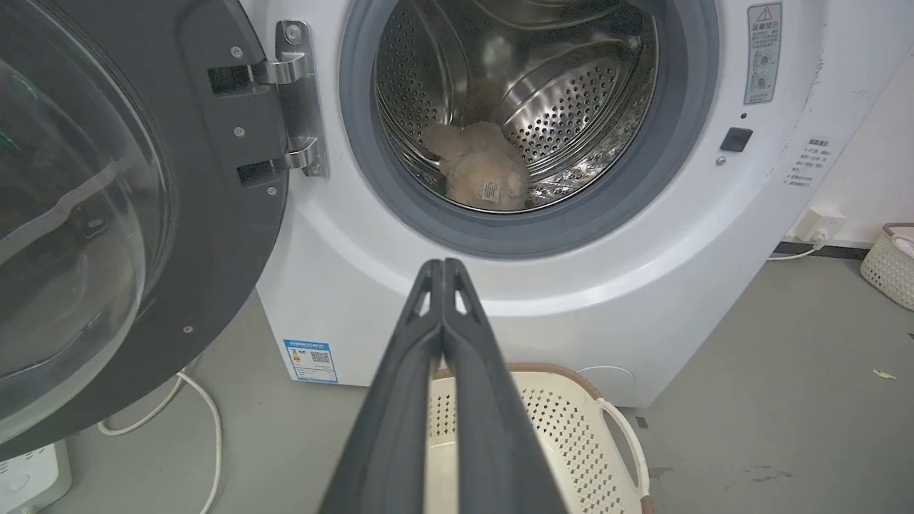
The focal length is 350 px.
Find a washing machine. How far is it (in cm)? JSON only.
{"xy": [220, 168], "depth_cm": 27.2}
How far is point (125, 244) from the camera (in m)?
0.199
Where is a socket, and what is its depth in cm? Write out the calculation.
Location: (820, 218)
Endpoints: (809, 242), (829, 209)
Span in pixels = sqrt((829 - 809)^2 + (242 - 209)^2) = 39 px
Physical span: about 10.0 cm
Distance = focal length * physical span / span in pixels = 350 * 10.0 / 39 = 89.7 cm
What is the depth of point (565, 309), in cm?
44.0
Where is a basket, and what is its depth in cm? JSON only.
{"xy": [566, 405], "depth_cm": 50.1}
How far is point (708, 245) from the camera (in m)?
0.367
